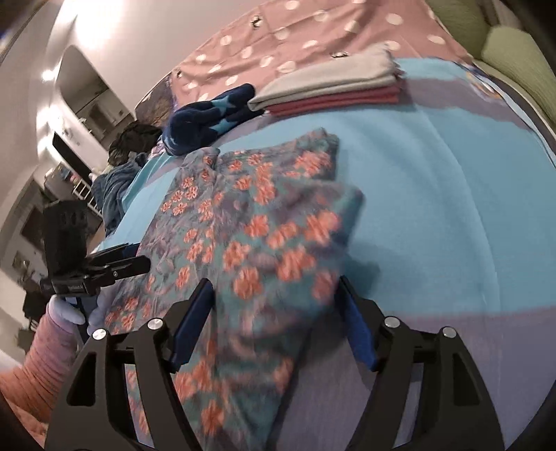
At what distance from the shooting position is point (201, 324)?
9.3 cm

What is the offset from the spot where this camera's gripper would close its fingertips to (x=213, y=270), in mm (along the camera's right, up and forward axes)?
(-42, 7, 5)

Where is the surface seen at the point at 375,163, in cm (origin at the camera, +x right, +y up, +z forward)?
(8.4, 5.1, 16.0)

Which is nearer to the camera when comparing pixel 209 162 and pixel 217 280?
pixel 217 280

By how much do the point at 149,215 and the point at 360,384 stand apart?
37.2 centimetres

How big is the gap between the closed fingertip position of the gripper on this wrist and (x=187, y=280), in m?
0.07

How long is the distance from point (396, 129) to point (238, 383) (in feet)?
0.81

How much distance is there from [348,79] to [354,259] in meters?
0.23

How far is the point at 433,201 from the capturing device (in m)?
0.12

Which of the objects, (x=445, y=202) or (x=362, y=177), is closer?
(x=445, y=202)

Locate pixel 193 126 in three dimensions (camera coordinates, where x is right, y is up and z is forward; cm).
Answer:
(-15.7, 19.0, 35.9)

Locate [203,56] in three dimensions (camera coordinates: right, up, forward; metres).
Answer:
(-0.410, 0.966, 0.887)

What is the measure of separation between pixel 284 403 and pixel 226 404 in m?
0.03

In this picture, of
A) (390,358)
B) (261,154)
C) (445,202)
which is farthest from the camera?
(261,154)

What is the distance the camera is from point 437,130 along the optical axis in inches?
6.26

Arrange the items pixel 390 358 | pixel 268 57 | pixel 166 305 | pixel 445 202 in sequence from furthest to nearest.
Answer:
pixel 268 57 → pixel 166 305 → pixel 445 202 → pixel 390 358

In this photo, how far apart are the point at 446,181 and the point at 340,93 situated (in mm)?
181

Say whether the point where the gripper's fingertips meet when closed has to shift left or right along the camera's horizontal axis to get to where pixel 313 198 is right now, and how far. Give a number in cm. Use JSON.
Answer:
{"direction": "right", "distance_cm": 2.0}

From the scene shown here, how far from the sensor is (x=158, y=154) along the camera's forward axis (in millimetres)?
882

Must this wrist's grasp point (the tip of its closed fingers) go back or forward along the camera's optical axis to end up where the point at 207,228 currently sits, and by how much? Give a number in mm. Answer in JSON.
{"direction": "forward", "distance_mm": 51}

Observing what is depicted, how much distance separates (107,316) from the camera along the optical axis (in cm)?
18.5

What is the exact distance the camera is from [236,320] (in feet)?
0.33

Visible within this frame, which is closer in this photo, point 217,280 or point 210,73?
point 217,280

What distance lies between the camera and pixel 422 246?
106mm

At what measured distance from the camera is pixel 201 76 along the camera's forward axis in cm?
92.4

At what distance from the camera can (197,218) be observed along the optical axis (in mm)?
202

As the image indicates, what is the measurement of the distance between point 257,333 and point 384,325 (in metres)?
0.06
